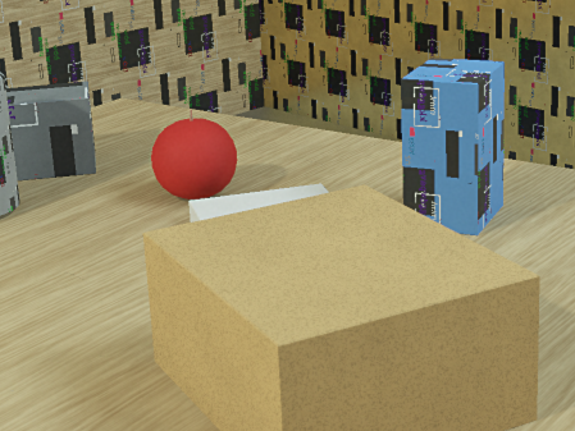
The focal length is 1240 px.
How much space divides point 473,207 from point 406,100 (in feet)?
0.330

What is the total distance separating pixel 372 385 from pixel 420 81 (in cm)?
37.6

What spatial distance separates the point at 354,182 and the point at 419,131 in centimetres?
16.1

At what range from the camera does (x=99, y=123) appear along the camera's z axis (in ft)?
4.502

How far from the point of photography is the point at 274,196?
105.1 centimetres

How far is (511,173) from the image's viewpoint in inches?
44.93

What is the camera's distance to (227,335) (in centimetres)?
68.4

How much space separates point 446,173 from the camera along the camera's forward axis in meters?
0.991

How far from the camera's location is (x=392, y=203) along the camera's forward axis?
0.810m

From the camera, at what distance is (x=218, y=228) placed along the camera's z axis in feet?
2.570

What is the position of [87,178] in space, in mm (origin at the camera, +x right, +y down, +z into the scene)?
(-192, -36, 1189)

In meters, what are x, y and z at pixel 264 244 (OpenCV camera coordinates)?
(-0.014, 0.018, 0.753)

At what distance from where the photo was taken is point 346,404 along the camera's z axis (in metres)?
0.654

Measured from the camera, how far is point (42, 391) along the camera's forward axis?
0.783m

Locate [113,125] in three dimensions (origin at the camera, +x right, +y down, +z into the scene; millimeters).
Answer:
(-191, -98, 1359)
